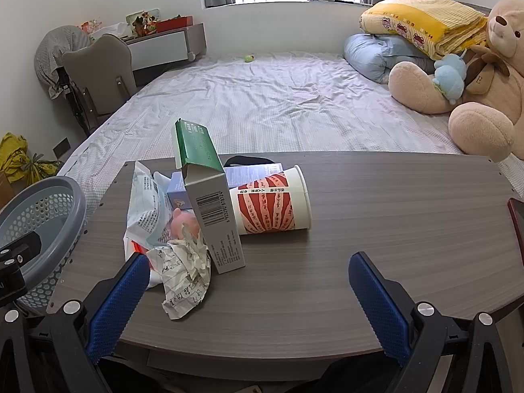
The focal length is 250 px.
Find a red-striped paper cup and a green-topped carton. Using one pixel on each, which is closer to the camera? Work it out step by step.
Red-striped paper cup: at (273, 203), depth: about 24.2 cm
Green-topped carton: at (195, 154), depth: about 17.3 cm
Comparison: 17.3 < 24.2
Closer: green-topped carton
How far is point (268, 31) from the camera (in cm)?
148.7
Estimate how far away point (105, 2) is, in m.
1.246
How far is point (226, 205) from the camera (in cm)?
19.0
